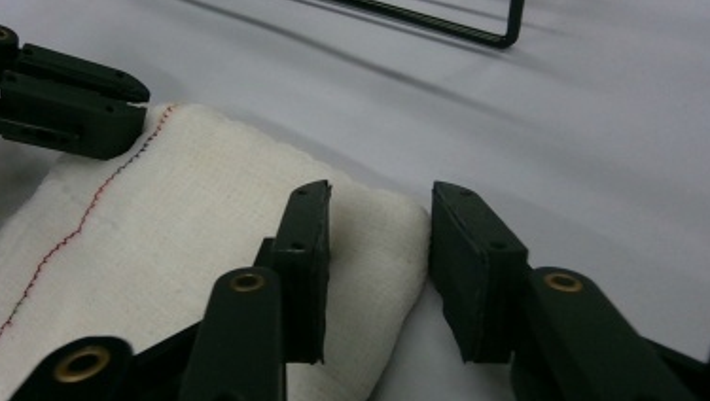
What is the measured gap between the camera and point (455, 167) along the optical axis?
0.125 m

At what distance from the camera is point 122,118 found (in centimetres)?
13.3

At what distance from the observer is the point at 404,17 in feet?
0.521

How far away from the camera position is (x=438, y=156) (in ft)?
0.421

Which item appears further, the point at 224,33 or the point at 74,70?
the point at 224,33

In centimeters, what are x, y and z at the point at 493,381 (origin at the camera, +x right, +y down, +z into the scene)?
(3.2, 4.2, 9.7)

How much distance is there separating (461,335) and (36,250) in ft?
0.430

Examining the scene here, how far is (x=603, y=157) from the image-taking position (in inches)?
4.58

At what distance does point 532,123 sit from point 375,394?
9.0 cm

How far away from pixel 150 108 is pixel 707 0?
0.625 ft

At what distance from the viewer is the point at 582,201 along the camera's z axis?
11.2 cm

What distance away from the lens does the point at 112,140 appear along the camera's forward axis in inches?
5.34

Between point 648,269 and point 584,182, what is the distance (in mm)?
27

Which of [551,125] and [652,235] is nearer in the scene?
[652,235]

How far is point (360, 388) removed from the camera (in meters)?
0.081

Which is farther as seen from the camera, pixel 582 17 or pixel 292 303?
pixel 582 17

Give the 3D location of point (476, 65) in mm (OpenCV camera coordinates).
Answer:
(42, -47, 142)

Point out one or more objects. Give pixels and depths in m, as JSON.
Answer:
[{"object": "cloth", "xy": [182, 218], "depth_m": 0.118}]
